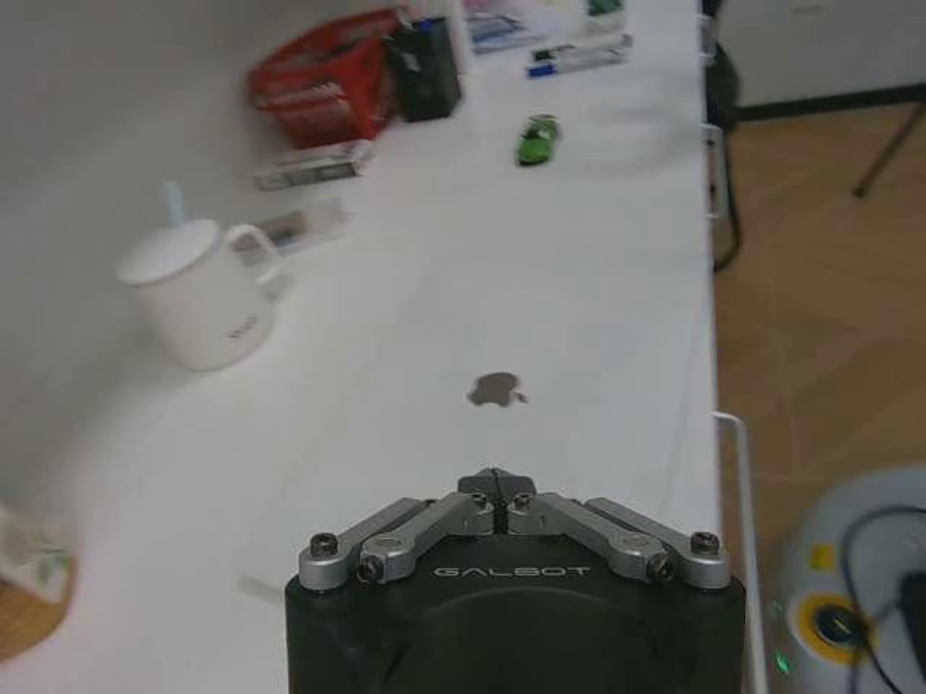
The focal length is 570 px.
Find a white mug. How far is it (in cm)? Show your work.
Location: (207, 307)
Edges: (152, 325), (272, 244)
Size in pixels = √((272 - 152)² + (325 - 244)²) = 145 px
Real size ≈ 12.0 cm
Distance from the camera = focal length × real size / size in pixels = 570 × 12.0 / 145 = 47.2 cm
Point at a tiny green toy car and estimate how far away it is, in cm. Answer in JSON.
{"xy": [541, 133], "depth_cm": 61.4}
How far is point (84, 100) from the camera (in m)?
0.560
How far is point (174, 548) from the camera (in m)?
0.333
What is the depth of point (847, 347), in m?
1.364
